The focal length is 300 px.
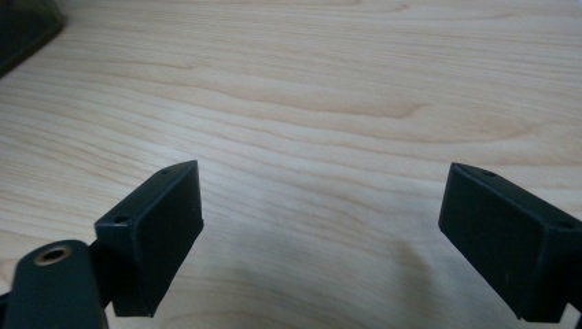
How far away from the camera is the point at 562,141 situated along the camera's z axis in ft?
0.452

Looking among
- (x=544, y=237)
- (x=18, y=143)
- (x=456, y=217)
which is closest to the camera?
(x=544, y=237)

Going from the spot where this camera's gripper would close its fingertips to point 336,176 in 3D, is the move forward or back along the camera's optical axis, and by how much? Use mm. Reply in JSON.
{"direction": "forward", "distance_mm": 24}

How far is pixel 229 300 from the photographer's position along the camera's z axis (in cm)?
11.0

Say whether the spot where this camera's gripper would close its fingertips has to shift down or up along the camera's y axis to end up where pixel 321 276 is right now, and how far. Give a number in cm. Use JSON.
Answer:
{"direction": "down", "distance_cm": 3.6}

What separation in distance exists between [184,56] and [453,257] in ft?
0.607

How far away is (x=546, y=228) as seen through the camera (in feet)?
0.200

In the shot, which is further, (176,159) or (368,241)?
(176,159)

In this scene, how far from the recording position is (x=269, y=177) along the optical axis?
138 mm

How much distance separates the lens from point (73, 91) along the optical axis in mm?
180

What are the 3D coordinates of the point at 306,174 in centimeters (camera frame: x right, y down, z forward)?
(0.7, 0.5, 13.7)

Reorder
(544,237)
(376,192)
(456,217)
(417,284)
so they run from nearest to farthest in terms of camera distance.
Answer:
1. (544,237)
2. (456,217)
3. (417,284)
4. (376,192)

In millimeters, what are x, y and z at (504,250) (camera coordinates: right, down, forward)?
(52, 21, 72)

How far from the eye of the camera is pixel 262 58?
18.6cm

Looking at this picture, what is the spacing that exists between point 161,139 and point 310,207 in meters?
0.086

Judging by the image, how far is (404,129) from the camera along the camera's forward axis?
14.8 cm

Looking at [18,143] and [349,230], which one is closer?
[349,230]

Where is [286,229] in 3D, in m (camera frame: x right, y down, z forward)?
(-0.002, 0.027, 0.124)

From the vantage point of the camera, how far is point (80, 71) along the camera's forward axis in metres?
0.191

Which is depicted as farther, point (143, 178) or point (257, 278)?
point (143, 178)

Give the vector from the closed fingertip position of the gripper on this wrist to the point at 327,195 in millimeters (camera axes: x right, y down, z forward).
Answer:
(7, 7, 19)

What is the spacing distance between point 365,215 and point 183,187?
75mm

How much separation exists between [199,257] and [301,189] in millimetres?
51

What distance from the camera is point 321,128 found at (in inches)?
5.98

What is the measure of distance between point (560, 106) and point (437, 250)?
10.7 cm

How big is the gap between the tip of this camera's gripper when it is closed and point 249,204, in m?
0.035

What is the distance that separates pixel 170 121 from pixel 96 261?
109 millimetres
